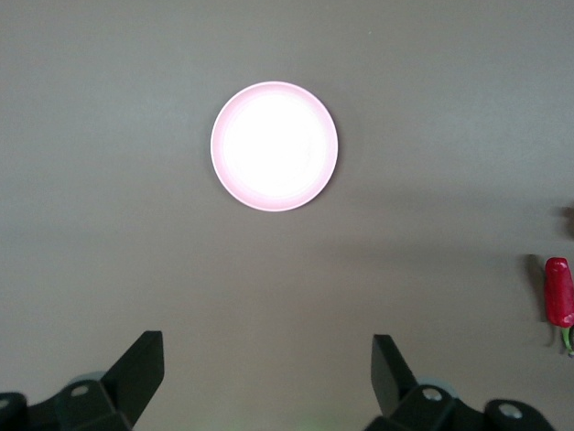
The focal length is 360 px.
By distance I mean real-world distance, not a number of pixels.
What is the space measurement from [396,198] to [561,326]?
1.148ft

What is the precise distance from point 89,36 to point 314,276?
0.532 metres

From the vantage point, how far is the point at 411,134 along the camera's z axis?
22.29 inches

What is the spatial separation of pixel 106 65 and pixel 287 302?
490 mm

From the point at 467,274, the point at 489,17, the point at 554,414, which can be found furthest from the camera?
the point at 554,414

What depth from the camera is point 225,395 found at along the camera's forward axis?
26.07 inches

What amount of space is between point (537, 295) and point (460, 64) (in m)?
0.412

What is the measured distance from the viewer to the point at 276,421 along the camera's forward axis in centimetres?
66.6

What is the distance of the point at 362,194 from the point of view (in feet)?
1.922

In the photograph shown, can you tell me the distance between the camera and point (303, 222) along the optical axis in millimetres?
598

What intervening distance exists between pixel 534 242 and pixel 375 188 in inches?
11.25

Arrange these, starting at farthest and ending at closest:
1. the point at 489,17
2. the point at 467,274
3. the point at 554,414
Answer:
the point at 554,414, the point at 467,274, the point at 489,17

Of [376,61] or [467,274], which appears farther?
[467,274]

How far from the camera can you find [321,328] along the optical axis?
0.630m

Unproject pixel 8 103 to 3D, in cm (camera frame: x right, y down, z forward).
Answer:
(-45.6, -18.3, 58.4)

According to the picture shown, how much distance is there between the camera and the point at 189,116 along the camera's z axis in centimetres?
57.6

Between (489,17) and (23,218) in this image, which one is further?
(23,218)

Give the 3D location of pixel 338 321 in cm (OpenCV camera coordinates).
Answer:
(9.1, 18.9, 62.7)

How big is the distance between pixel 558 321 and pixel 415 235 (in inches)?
10.85

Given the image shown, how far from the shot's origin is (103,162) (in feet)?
1.952

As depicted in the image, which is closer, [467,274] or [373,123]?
[373,123]

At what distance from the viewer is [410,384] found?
0.371 ft

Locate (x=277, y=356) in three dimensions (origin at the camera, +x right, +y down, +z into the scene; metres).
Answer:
(-0.017, 0.258, 0.643)
